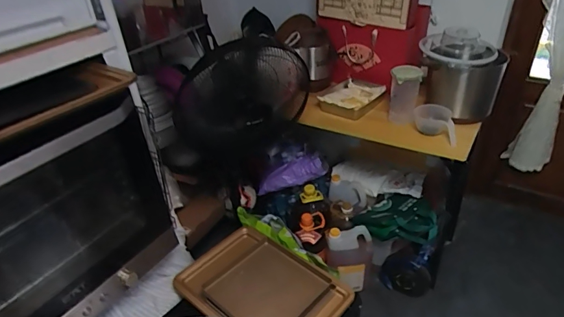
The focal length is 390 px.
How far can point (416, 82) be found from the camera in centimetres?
134.3

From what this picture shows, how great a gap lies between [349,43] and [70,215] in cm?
117.7

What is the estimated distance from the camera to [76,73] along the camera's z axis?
0.923 m

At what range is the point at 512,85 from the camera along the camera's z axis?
180.7 cm

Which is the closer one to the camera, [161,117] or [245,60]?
[245,60]

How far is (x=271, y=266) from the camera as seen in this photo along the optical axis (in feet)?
4.115

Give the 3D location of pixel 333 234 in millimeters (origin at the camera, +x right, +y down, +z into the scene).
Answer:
(211, 311, 1600)

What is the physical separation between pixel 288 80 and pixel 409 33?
48.2 cm

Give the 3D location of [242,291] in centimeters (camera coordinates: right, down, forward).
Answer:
(-12.0, 40.5, 119.1)

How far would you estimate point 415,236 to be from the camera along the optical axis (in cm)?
151.4

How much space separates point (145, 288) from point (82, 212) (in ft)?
0.981

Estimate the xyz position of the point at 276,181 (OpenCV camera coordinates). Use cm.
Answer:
(-2.6, 11.1, 187.0)

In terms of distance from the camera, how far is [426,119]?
1340 millimetres

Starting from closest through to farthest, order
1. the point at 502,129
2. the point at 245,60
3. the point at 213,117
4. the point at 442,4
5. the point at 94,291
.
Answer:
the point at 94,291 → the point at 245,60 → the point at 213,117 → the point at 442,4 → the point at 502,129

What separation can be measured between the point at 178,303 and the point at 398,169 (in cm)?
120.2

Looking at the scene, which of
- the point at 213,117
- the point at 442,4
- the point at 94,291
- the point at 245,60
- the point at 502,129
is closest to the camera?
the point at 94,291

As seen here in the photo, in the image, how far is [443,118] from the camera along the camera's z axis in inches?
51.62

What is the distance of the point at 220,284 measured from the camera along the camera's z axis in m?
1.225

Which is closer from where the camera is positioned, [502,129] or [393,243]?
[393,243]

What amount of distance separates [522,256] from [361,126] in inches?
47.45

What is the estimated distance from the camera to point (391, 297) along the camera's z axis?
5.560 ft

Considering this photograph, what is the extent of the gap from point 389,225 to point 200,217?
805 mm

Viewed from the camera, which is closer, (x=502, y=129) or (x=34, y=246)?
(x=34, y=246)
